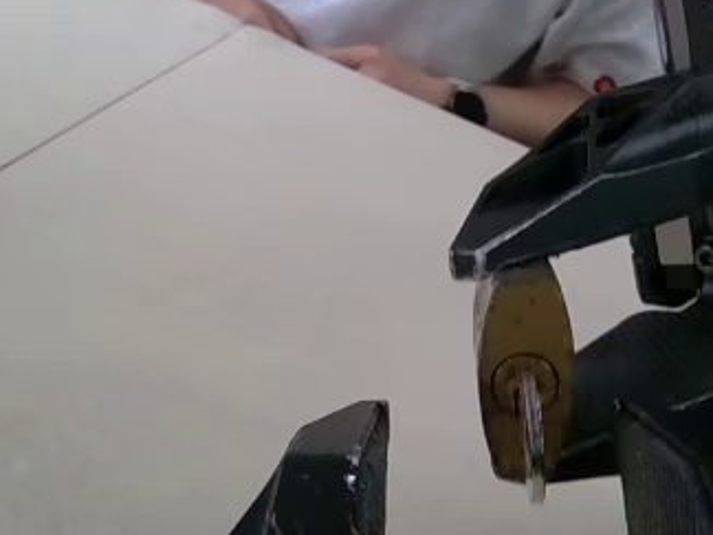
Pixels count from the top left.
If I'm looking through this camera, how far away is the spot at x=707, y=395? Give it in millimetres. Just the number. 120
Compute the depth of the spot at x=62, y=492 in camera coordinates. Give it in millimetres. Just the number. 241
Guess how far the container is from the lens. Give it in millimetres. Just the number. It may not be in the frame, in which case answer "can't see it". can't see it
